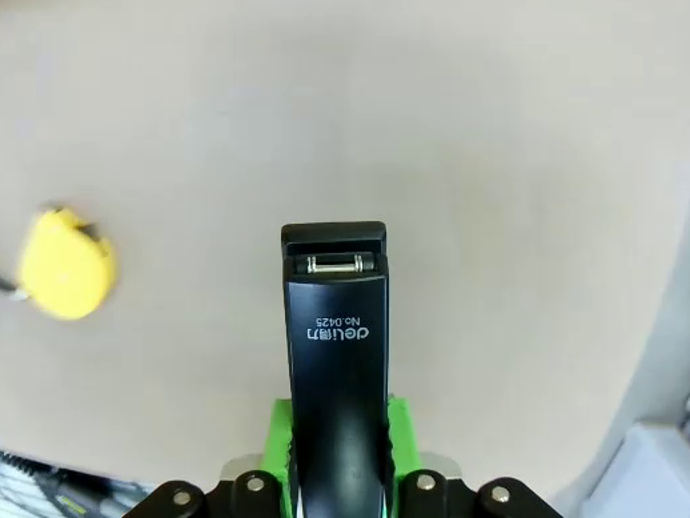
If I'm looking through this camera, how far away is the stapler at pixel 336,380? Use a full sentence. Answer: In this image, the depth of the stapler at pixel 336,380 is roughly 11.9 centimeters.
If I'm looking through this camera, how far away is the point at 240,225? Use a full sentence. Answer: In this image, the depth of the point at 240,225 is roughly 27.4 centimeters.
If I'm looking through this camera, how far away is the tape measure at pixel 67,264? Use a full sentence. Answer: In this image, the depth of the tape measure at pixel 67,264 is roughly 25.3 centimeters.
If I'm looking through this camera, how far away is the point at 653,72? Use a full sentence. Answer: In this image, the depth of the point at 653,72 is roughly 24.8 centimeters.
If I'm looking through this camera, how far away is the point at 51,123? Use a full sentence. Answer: In this image, the depth of the point at 51,123 is roughly 24.3 centimeters.
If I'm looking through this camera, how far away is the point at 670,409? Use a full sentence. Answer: In this image, the depth of the point at 670,409 is roughly 152.7 centimeters.
